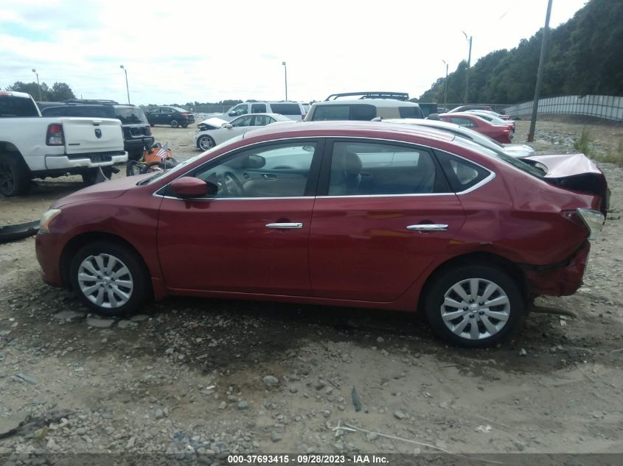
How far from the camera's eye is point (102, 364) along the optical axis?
3.60m

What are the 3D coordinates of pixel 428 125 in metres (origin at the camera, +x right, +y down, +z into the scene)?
(2.01, -1.85, 8.36)

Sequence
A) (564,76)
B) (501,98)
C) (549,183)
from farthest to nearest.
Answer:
(501,98) > (564,76) > (549,183)

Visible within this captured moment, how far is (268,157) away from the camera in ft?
13.4

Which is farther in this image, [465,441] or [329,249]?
[329,249]

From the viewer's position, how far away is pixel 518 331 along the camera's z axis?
407cm

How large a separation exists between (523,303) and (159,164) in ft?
18.1

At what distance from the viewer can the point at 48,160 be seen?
8742 millimetres

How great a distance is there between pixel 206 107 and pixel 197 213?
64.1 m

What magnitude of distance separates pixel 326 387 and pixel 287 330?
83 cm

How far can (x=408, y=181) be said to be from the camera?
147 inches

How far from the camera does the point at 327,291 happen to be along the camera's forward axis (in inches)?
152

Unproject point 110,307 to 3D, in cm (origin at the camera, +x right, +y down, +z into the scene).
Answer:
(-175, 65, 424)

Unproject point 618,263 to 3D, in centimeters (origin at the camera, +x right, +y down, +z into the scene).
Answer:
(355, 35, 563)

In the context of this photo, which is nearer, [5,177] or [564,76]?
[5,177]

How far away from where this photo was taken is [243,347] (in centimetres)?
380

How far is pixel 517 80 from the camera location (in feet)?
229

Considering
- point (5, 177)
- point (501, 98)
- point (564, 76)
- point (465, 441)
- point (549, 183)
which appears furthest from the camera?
point (501, 98)

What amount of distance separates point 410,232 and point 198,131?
1674cm

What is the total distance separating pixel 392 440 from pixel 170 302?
2544 mm

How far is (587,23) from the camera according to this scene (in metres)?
43.5

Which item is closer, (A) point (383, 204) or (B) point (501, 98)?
(A) point (383, 204)

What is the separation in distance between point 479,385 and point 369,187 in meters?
1.63
